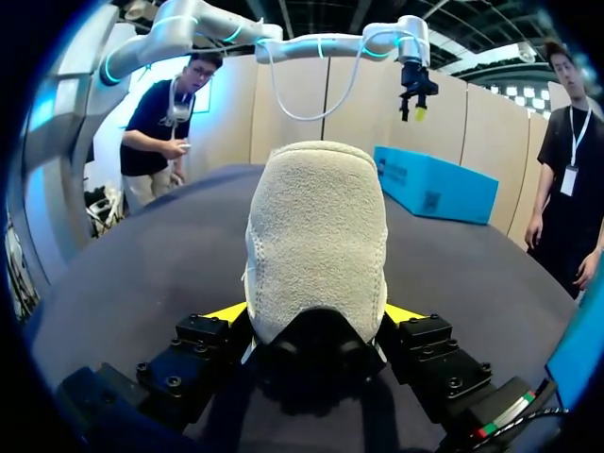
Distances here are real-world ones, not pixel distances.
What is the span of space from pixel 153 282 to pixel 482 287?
404 mm

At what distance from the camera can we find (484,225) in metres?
0.43

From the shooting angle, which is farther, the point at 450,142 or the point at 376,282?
the point at 450,142

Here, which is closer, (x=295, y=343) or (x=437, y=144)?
(x=295, y=343)

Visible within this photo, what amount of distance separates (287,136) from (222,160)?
729 mm

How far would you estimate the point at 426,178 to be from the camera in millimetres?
378

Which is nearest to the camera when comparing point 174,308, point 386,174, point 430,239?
point 174,308

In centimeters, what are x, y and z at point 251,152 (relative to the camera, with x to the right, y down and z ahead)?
(-65.5, -81.7, 185.1)

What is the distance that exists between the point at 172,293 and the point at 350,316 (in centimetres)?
17.2

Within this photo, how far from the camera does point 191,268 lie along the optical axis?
18.9cm

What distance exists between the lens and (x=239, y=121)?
167.4cm

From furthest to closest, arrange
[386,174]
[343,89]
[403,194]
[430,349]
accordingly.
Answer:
[343,89] → [386,174] → [403,194] → [430,349]

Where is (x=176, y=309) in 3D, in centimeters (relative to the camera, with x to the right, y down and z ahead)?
(-12.4, 6.9, 13.5)

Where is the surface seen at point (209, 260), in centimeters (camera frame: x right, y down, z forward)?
(-12.4, 3.4, 20.6)

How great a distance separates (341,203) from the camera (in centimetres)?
8.6

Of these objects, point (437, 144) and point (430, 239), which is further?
point (437, 144)

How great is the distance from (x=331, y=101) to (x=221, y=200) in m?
1.48

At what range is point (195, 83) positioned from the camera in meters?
0.70

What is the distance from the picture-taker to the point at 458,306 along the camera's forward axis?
0.543 feet

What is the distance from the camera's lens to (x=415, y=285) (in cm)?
19.9

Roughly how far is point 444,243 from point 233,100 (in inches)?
82.89

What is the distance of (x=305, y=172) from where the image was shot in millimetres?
86

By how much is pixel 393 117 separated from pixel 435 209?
5.205ft
